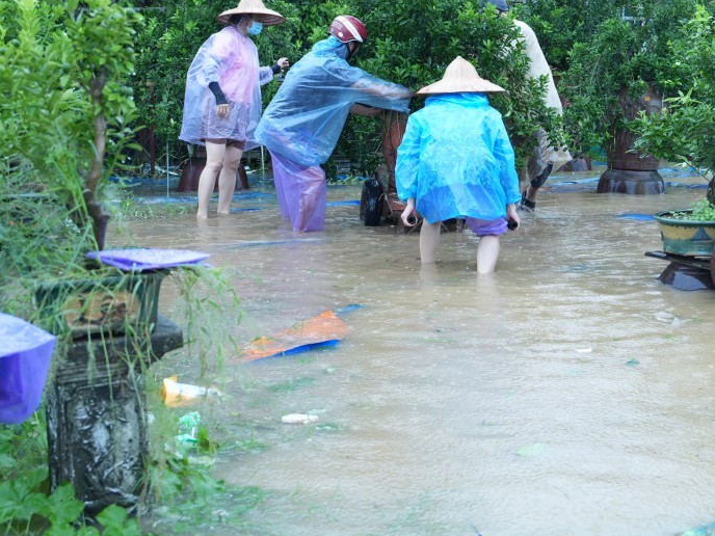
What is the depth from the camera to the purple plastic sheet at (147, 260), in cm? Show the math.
Edges: (87, 256), (209, 256)
Actual span parallel to the image plane ≈ 33.9 cm
Span in pixels = 209 - 87 = 122 px
Focal length ≈ 1150 px
Distance from the camera = focal length × actual span / span in pixels = 1150 × 33.9 / 122 = 319.5 cm
